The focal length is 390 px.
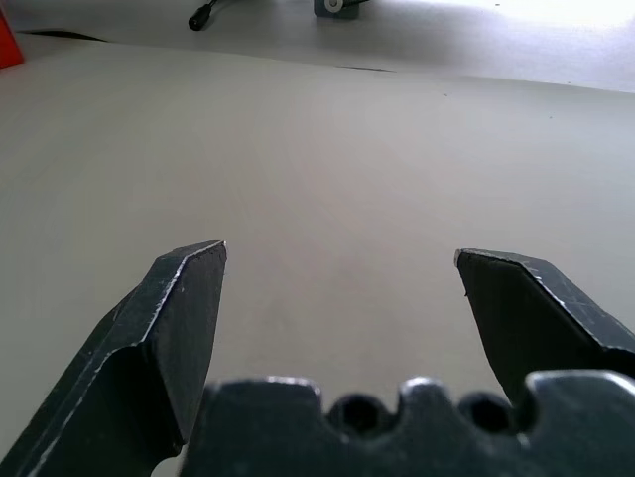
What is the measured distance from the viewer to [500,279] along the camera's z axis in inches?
3.13

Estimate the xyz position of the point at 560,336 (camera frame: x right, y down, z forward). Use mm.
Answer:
(40, 16, 63)

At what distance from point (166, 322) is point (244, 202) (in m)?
0.103

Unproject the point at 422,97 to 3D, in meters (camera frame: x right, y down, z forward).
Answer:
(0.064, -0.082, 0.228)

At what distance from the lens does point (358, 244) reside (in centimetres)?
14.0

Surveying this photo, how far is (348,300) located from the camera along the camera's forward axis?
117mm

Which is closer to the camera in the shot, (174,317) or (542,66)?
(174,317)

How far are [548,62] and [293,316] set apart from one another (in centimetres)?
26.7

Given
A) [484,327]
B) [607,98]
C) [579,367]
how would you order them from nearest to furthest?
[579,367]
[484,327]
[607,98]

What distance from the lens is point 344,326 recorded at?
0.109 m

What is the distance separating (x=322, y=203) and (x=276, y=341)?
2.89 inches

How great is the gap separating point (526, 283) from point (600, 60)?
28.3 centimetres

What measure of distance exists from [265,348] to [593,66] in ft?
0.963

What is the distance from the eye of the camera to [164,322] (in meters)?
0.062

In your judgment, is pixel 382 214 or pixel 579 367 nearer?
pixel 579 367

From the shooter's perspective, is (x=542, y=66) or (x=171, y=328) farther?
(x=542, y=66)

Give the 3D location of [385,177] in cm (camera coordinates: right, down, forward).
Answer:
(3.2, -2.7, 17.5)

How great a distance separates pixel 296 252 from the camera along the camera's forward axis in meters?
0.136

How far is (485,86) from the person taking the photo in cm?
23.8

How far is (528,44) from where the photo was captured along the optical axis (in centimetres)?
28.7

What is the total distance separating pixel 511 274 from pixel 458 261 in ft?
0.067

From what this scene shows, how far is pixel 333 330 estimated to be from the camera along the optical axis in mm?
107

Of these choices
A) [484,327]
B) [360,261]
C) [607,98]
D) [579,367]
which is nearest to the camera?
[579,367]
